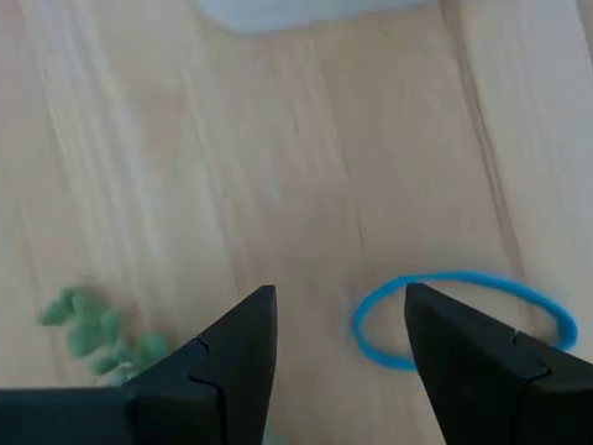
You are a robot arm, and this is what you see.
Prompt: How much farther than point 481,370 is point 349,376 from the camera? Use centimetres.
Response: 7 centimeters.

Prompt: I want to know how far point 289,292 is from the camera. Use centimetres.
Response: 14 centimeters.

Prompt: Find the distance between point 289,292 and point 349,376. Use centimetres.
Response: 4 centimeters.

Prompt: Depth estimate for point 277,69, please. Use centimetres.
Response: 14 centimeters.

Prompt: please estimate depth for point 462,308
Use centimetres.
Response: 9 centimeters.

